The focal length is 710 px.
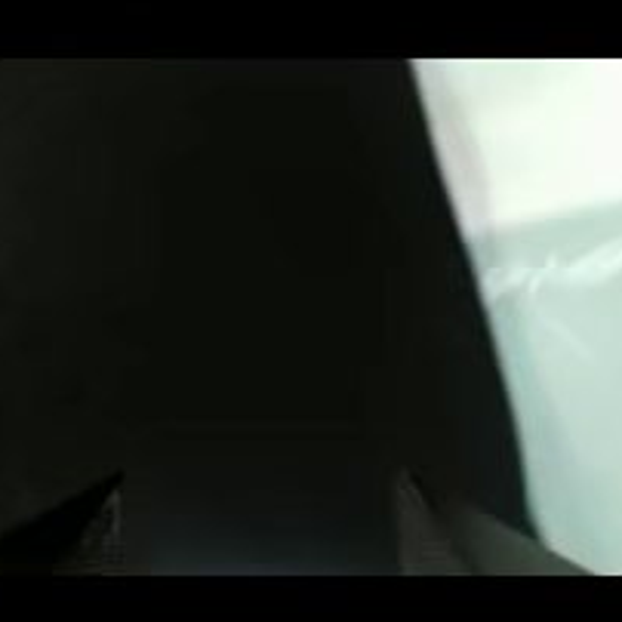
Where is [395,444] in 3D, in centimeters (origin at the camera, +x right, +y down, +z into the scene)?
(3.3, 5.3, 27.9)

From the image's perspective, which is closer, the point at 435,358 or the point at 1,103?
the point at 435,358

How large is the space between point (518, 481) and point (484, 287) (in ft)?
0.239

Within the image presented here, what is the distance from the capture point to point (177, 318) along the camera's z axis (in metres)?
0.322

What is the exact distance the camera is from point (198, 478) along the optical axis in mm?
311

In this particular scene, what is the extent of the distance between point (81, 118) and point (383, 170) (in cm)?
16.7

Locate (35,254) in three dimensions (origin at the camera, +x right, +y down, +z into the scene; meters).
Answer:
(-0.147, -0.031, 0.369)

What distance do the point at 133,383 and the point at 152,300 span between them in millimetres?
41

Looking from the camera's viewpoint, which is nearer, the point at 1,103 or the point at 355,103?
the point at 355,103

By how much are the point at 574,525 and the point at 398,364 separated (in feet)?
0.277

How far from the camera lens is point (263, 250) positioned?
303 millimetres

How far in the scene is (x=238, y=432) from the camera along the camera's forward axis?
30.4 cm

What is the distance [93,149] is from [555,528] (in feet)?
0.876

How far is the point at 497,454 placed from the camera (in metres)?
0.266

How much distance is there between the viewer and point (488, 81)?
24.9 cm

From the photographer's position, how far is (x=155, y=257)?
32.9 centimetres

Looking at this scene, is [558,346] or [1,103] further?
[1,103]

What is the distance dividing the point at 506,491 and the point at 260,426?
0.335ft

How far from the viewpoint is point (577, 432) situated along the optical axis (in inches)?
9.93

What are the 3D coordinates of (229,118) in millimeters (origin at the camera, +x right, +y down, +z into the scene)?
(-35, -82, 306)

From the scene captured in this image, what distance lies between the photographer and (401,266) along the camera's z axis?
27.5 centimetres
